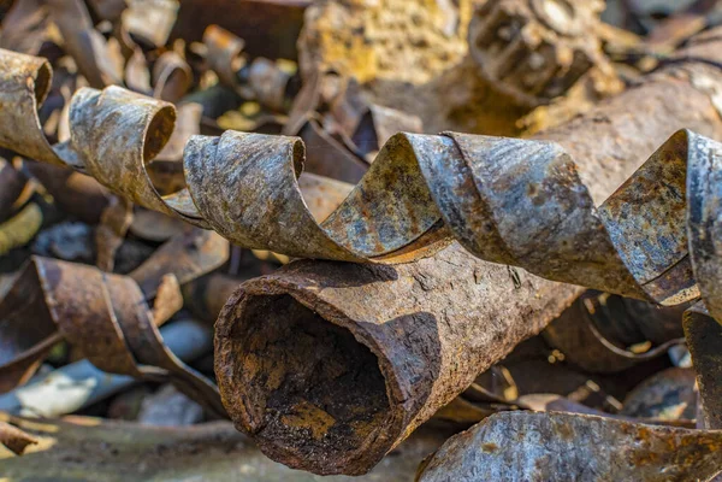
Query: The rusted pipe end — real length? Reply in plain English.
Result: From one end to the other, the rusted pipe end is roughly 6.0 centimeters.
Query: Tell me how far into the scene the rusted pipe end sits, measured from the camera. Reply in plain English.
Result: The rusted pipe end has a depth from the camera of 32.7 centimeters.
